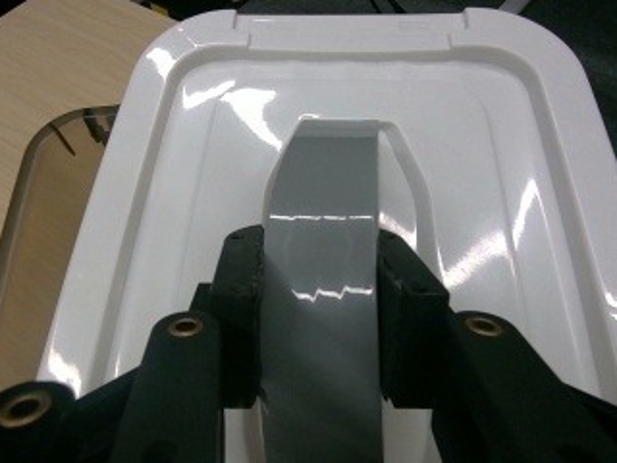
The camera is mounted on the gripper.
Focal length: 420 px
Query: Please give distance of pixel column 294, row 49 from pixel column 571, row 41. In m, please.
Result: 1.640 m
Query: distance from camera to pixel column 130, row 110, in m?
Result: 0.192 m
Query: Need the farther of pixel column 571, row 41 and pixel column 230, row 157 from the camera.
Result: pixel column 571, row 41
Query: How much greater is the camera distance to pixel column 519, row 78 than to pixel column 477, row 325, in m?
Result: 0.131 m
